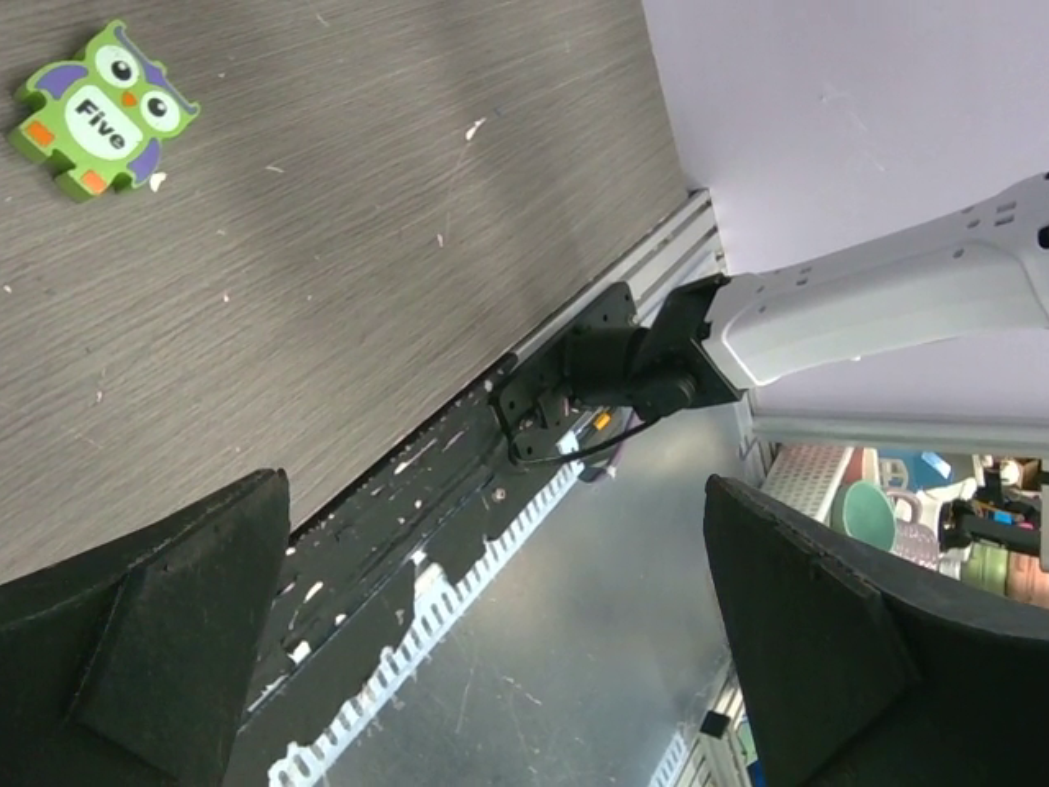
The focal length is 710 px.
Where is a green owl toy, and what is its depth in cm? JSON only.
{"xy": [104, 99], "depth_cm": 29.9}
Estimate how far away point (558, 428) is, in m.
0.564
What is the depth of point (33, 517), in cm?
29.9
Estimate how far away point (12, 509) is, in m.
0.293
